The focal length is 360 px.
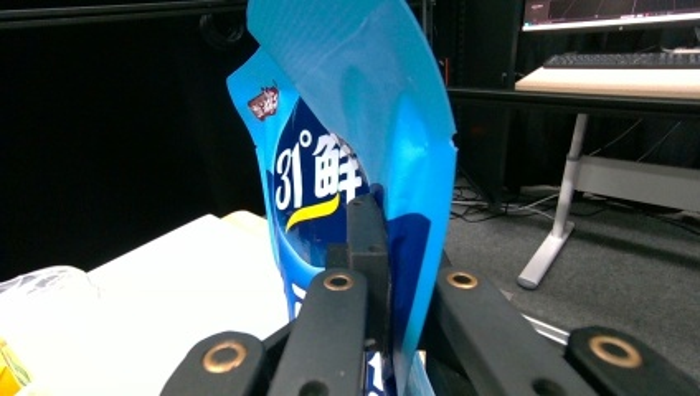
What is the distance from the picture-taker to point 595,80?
0.948 meters

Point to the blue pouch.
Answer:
(364, 165)

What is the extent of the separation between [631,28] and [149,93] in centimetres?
155.3

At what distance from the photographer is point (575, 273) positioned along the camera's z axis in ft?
4.474

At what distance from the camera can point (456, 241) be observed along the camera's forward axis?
1625mm

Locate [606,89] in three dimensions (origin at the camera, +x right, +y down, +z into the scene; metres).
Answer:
(0.617, -0.261, 0.850)

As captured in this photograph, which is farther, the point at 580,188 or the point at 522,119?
the point at 522,119

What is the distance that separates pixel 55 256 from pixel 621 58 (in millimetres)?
1853

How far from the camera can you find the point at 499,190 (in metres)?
1.619

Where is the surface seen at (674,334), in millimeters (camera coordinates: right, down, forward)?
(1005, 417, 1101)

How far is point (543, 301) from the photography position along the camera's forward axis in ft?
4.132

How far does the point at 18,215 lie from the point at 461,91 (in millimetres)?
1290

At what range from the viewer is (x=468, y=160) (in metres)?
1.971

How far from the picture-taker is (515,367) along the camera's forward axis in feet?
0.170

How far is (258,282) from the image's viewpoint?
1.547 feet

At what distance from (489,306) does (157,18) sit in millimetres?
1272

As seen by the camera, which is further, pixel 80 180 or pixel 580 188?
pixel 580 188

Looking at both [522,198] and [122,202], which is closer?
[122,202]
